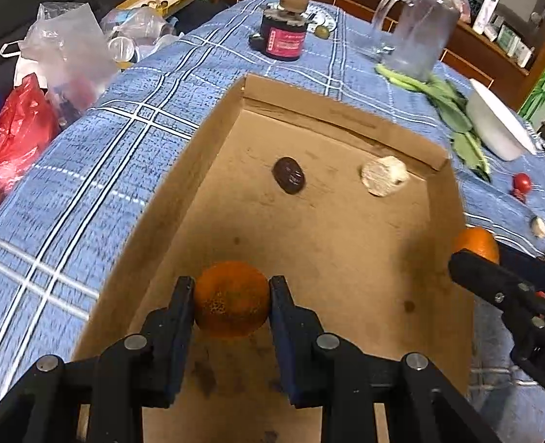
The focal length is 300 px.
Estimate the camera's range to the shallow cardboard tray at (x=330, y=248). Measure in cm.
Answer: 20.0
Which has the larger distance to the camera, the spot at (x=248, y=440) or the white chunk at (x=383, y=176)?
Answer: white chunk at (x=383, y=176)
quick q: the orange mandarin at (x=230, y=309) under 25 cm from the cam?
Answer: Yes
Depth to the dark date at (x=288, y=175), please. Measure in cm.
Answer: 20.6
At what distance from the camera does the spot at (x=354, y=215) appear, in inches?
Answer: 8.6
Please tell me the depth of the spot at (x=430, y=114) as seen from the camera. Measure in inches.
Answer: 13.4
